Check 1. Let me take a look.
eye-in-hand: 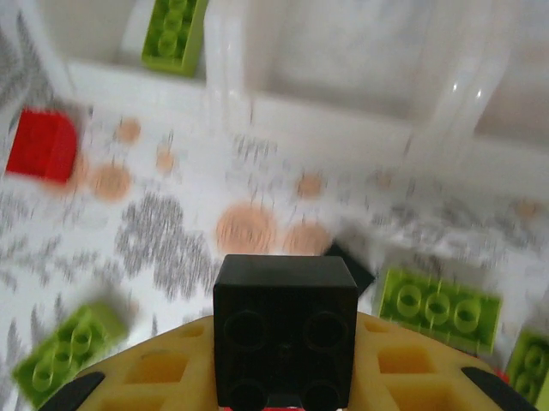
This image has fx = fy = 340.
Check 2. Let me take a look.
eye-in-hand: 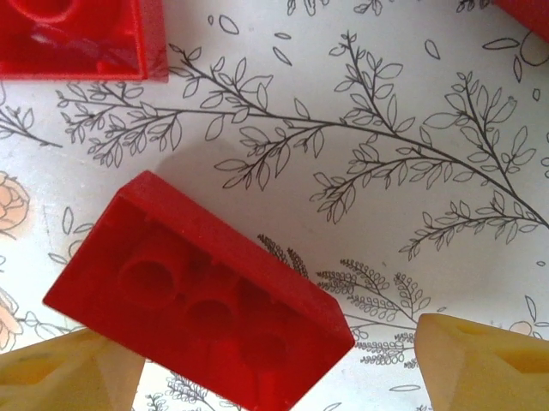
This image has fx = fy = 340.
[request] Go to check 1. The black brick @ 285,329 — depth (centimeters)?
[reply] I'd estimate 7.2 centimetres.
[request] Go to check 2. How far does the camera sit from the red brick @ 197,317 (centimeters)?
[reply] Depth: 7.8 centimetres.
